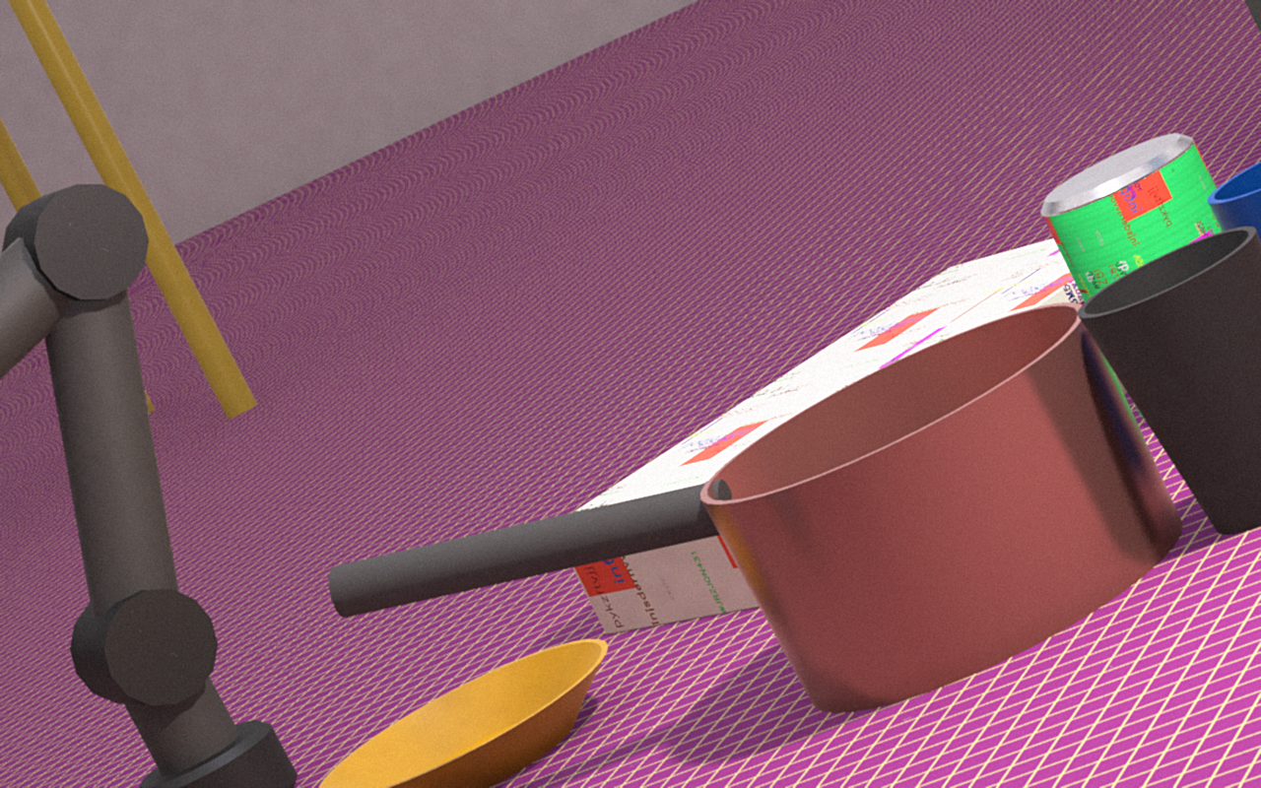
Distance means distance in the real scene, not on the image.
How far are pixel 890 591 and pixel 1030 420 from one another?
0.278ft

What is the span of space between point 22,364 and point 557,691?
11.141 feet

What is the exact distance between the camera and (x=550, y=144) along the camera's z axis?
463.8 cm

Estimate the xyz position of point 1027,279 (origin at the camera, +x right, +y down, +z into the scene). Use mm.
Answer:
(189, -55, 2060)

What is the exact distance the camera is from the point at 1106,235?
6.163 feet

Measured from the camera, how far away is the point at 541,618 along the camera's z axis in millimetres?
2176

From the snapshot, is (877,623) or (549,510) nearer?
(877,623)

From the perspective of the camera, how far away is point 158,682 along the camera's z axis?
2.035 meters

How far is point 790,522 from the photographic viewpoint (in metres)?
1.663

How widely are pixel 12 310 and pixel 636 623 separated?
32.7cm

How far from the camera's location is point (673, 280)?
313.5cm

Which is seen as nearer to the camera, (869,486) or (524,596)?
(869,486)

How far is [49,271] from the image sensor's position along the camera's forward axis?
2.024 m

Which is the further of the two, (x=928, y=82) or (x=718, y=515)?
(x=928, y=82)

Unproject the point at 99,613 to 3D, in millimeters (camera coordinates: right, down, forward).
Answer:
(-251, 104, 2050)

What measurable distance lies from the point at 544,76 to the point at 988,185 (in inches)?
110.28

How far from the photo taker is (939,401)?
1801 mm
